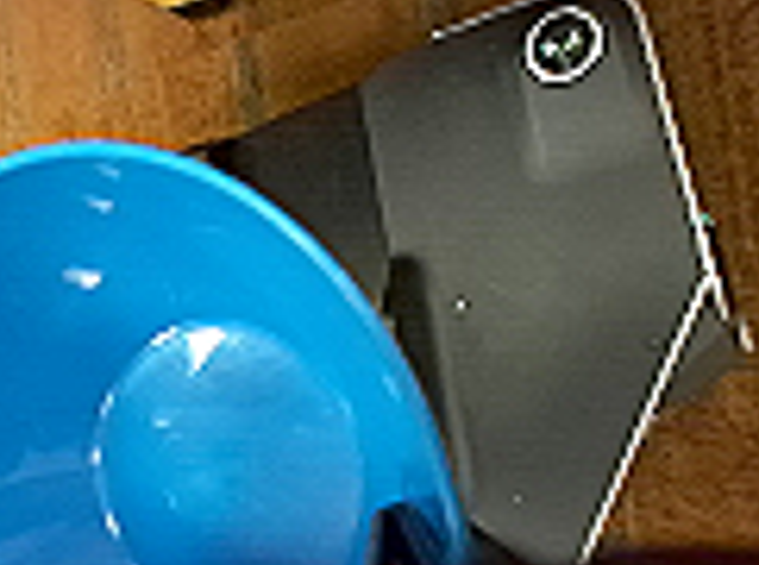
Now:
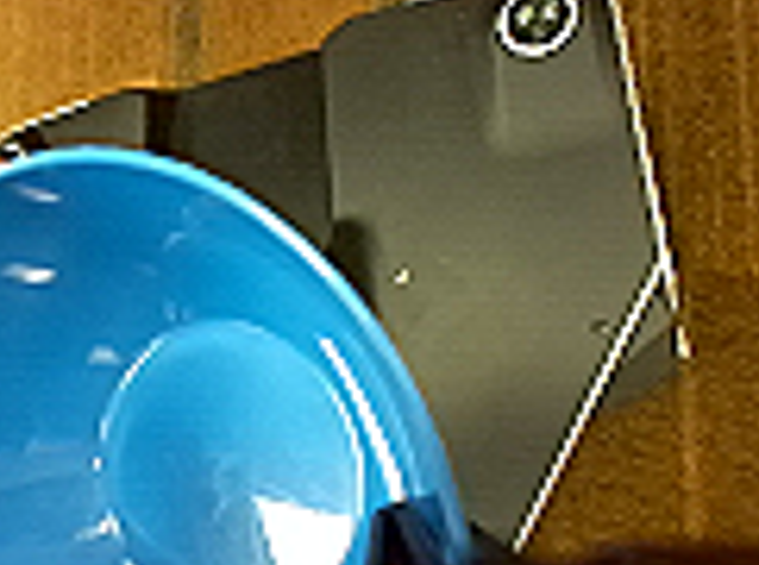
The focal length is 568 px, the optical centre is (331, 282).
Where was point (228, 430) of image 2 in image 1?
[307, 477]
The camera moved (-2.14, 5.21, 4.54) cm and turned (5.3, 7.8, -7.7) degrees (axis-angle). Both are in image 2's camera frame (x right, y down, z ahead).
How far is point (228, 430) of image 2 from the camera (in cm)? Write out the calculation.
Match in image 1: (307, 477)
Lens distortion: small
With the camera's turn undone = (307, 477) rotated by (-5.3, -7.8, 7.7) degrees = (195, 531)
Parallax in y = 531 - 430 = 101 px
Pixels from centre = 531 - 282 = 249 px
Depth = (focal length * move down - pixels from centre * move ahead) / parallax = (568 * 5.21 - 249 * 4.54) / 101 = (2959.28 - 1130.46) / 101 = 1828.82 / 101 = 18.1 cm
